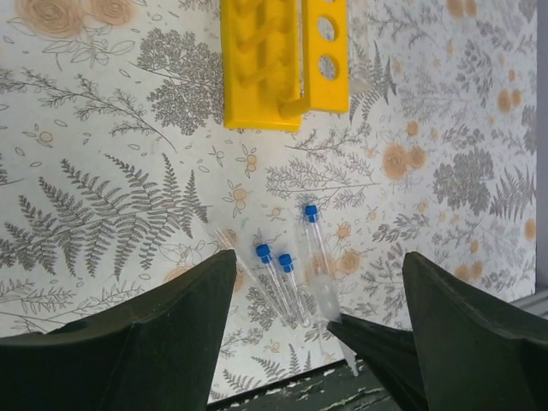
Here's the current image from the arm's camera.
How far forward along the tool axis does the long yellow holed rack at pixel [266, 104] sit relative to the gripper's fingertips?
about 0.223 metres
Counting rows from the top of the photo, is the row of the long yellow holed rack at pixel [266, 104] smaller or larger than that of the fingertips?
smaller
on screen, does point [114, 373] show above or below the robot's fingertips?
below
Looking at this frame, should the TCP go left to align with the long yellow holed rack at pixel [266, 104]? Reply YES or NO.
YES
